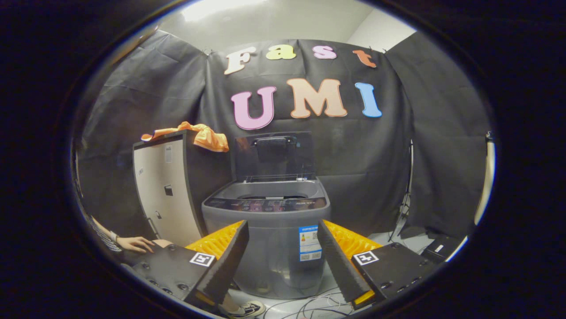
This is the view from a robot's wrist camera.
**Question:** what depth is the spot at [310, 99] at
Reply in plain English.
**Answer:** Roughly 28.4 inches from the viewpoint.

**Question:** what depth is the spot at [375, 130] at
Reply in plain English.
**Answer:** Roughly 28.8 inches from the viewpoint.

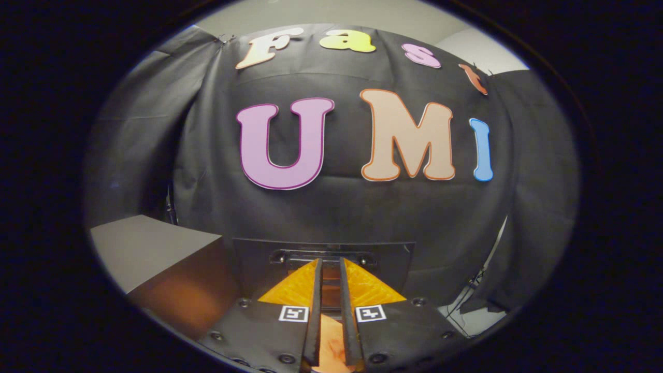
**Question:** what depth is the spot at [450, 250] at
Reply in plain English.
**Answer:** Roughly 19.4 inches from the viewpoint.

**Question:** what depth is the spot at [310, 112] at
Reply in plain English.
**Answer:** Roughly 15.8 inches from the viewpoint.

